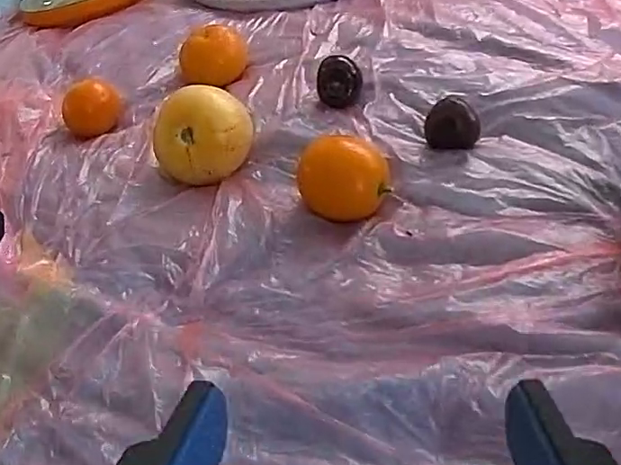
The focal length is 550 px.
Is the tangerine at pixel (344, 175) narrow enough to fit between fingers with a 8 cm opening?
Yes
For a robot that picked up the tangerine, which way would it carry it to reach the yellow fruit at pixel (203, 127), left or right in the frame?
Left
